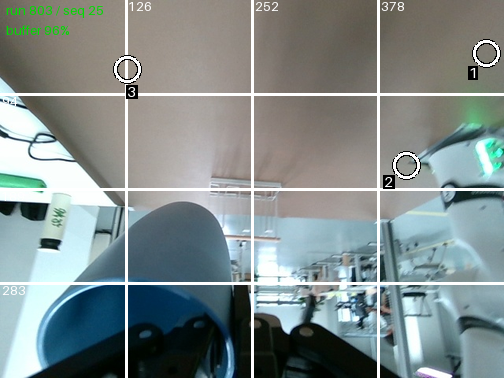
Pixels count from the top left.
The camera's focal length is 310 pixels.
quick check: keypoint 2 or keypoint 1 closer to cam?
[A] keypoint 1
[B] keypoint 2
A
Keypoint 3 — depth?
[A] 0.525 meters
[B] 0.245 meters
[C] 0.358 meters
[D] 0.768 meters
A
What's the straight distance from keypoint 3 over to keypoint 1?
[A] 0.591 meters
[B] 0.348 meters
A
